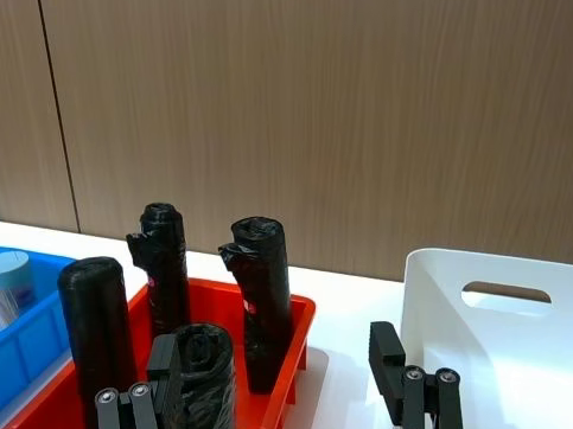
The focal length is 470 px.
Q1. How far into the scene is the point at (80, 305), counting from the camera?
1. 0.320 m 2. 0.215 m
A1. 1

Q2. what is distance of the point at (14, 64) to the camera
1. 1.301 m 2. 0.657 m
A2. 2

Q3. I'd like the distance from the camera to the point at (325, 258).
1. 0.657 m 2. 0.932 m
A3. 1

Q4. Is it the case that the point at (222, 376) is closer to the camera than the point at (351, 213)?
1. Yes 2. No
A4. 1

Q5. Now find how far the point at (222, 376) is from the point at (351, 213).
1. 0.742 m 2. 0.404 m
A5. 2

